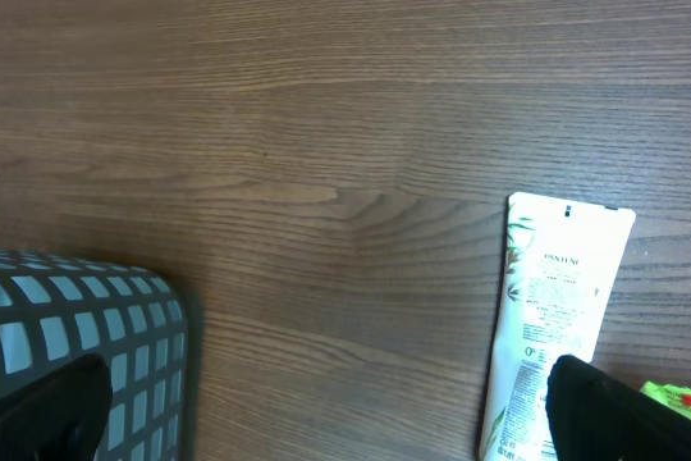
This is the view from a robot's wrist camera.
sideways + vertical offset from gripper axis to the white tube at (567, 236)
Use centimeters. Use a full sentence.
The gripper should go 16.5 cm to the right and 5.3 cm down.

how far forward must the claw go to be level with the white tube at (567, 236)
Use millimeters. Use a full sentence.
Measured along the approach axis, the fingertips are short of the white tube at (567, 236) by 179 mm.

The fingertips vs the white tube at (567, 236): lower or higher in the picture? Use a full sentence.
The fingertips are lower in the picture.

